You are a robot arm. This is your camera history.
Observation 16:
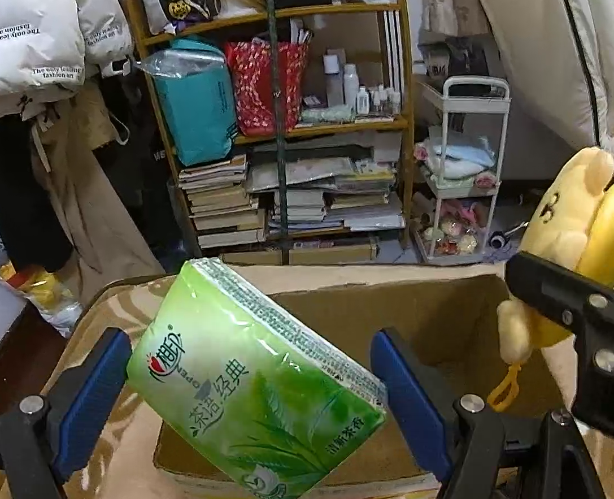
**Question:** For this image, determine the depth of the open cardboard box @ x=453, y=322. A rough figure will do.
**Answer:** 0.28 m.

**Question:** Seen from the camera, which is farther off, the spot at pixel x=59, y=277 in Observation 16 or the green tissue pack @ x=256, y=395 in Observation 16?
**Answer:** The spot at pixel x=59, y=277 in Observation 16.

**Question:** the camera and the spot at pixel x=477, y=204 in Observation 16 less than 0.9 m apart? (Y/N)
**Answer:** N.

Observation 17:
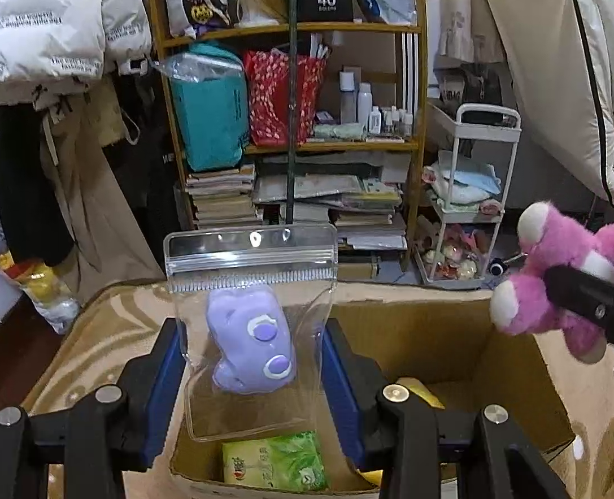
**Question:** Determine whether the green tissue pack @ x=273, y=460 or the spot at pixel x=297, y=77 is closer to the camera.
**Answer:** The green tissue pack @ x=273, y=460.

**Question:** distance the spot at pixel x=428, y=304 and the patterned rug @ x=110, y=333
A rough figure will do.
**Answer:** 0.37 m.

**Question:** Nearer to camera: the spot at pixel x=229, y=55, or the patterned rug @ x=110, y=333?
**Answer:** The patterned rug @ x=110, y=333.

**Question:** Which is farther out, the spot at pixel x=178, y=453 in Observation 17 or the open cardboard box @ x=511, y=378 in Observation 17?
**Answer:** The open cardboard box @ x=511, y=378 in Observation 17.

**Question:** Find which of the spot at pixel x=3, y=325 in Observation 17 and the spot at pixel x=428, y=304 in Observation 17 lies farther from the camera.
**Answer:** The spot at pixel x=3, y=325 in Observation 17.

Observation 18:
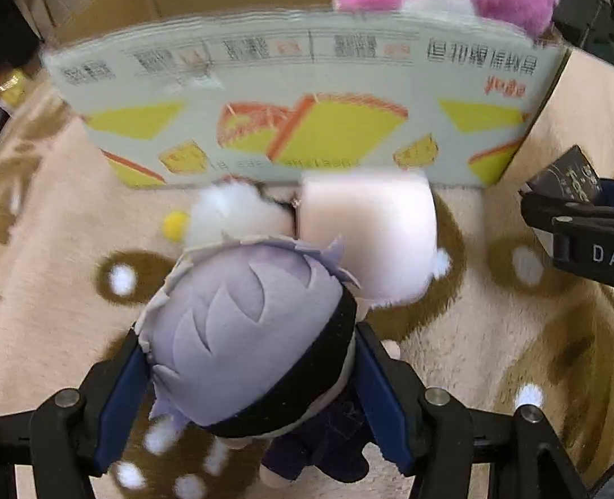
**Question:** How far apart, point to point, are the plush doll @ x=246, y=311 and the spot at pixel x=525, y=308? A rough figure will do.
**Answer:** 0.18 m.

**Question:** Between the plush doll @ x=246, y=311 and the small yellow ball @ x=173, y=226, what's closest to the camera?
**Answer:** The plush doll.

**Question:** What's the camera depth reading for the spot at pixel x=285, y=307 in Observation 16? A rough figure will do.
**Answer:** 0.27 m.

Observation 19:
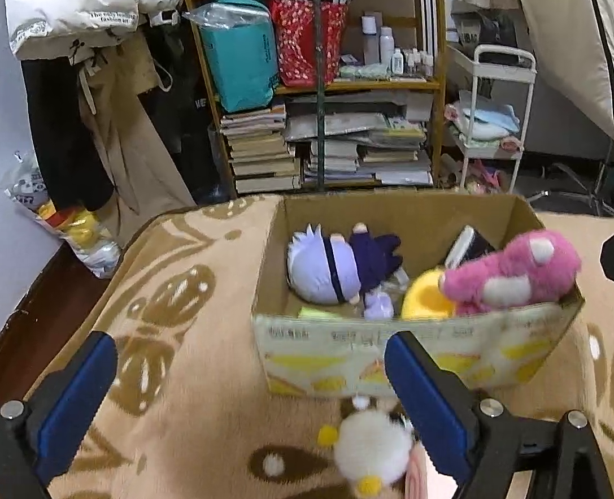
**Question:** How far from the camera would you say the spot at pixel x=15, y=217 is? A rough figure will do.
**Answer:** 0.79 m.

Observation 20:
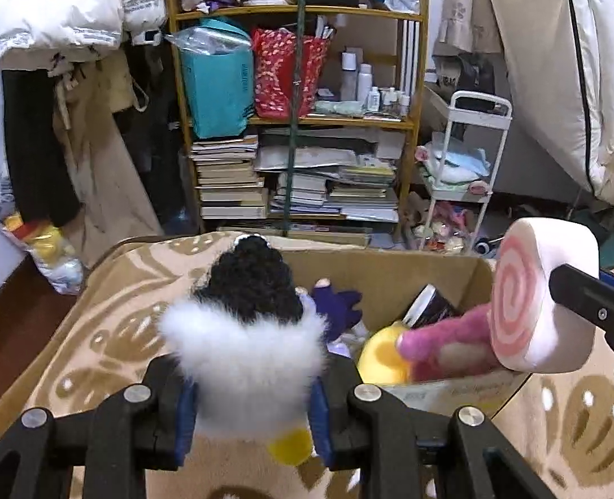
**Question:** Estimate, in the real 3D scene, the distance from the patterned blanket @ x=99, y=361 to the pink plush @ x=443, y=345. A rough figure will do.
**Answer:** 0.35 m.

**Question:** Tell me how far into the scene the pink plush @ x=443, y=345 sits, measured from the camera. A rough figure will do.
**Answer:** 0.25 m.

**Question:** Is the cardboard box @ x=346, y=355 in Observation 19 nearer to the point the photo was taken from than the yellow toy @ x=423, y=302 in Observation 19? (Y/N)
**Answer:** Y.

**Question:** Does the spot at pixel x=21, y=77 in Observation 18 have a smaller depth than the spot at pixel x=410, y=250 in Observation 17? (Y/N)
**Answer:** Y.

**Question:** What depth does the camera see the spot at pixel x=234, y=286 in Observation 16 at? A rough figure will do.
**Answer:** 0.10 m.

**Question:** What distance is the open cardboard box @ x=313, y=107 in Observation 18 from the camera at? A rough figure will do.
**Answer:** 0.15 m.

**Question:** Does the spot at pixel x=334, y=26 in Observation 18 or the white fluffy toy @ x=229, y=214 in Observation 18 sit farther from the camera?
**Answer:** The white fluffy toy @ x=229, y=214 in Observation 18.

